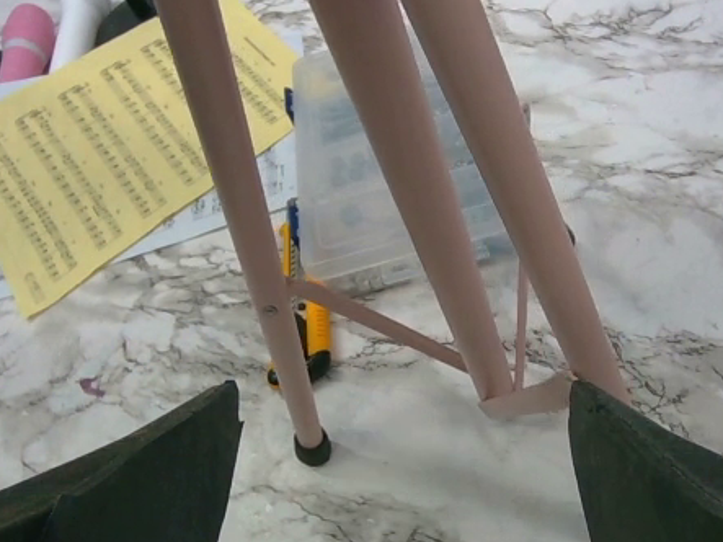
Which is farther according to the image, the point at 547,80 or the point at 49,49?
the point at 49,49

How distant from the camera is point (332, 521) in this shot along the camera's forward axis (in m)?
0.339

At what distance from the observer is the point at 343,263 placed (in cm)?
39.0

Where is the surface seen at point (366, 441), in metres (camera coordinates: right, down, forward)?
(0.003, 0.096, 0.358)

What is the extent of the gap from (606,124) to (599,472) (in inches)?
14.36

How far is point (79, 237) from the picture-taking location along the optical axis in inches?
20.78

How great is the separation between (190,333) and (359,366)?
0.129 meters

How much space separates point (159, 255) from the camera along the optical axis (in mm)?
496

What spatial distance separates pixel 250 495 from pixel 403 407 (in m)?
0.100

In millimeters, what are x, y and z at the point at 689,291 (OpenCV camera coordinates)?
(185, 11, 344)

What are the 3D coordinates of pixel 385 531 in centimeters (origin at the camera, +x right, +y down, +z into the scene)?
(1.3, 13.6, 32.6)

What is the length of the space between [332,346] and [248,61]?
307 mm

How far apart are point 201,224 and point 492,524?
1.015 feet

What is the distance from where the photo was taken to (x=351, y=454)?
356 mm

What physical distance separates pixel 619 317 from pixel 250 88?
36.9 centimetres

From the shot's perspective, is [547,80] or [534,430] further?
[547,80]

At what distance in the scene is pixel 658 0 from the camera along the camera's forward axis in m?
0.483

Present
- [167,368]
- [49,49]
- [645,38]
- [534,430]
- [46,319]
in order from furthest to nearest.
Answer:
[49,49] → [46,319] → [645,38] → [167,368] → [534,430]

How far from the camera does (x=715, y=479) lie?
81mm

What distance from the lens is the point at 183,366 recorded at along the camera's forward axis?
42.9 cm

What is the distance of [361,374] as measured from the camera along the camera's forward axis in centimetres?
38.3

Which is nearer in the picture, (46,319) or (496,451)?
(496,451)

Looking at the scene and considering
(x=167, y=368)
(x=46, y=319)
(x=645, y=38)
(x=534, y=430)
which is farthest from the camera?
(x=46, y=319)
